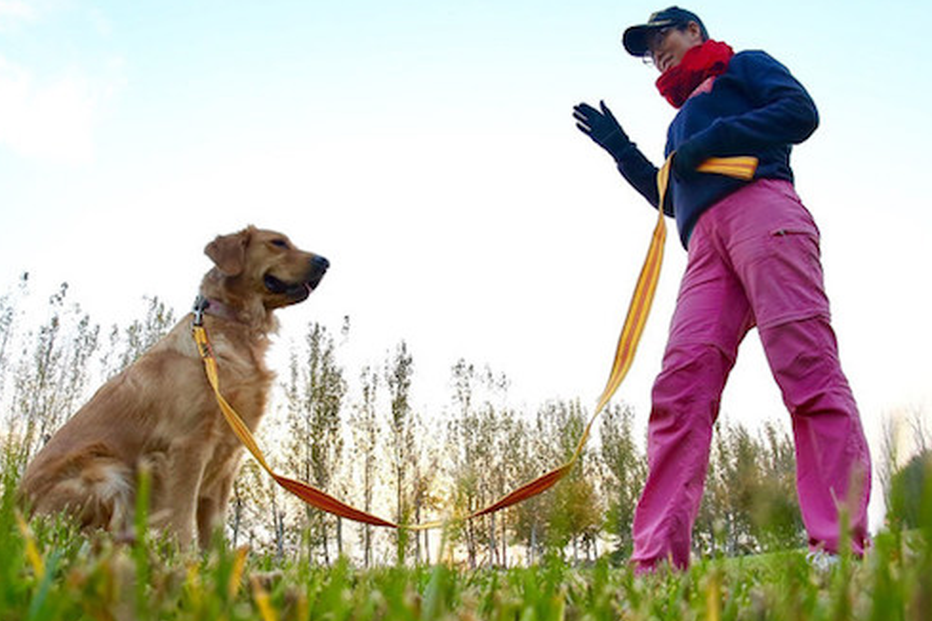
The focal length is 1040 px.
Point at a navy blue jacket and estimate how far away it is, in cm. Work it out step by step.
Position in the image: (727, 134)
Opposite edges: (647, 199), (797, 82)
Apparent size = sqrt((797 - 647)^2 + (199 - 82)^2) = 190 px
Actual size: about 54.6 cm
Distance = focal length * actual size / apparent size = 1040 * 54.6 / 190 = 298.9 cm
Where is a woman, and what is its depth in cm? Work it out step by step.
Position in the image: (736, 286)
Opposite edges: (690, 12), (812, 553)
Apparent size = sqrt((812 - 690)^2 + (553 - 12)^2) = 555 px
Actual size: about 153.2 cm
Distance = focal length * actual size / apparent size = 1040 * 153.2 / 555 = 287.1 cm
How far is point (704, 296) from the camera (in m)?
2.944
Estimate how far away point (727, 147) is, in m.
2.907
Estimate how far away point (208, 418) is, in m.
3.767
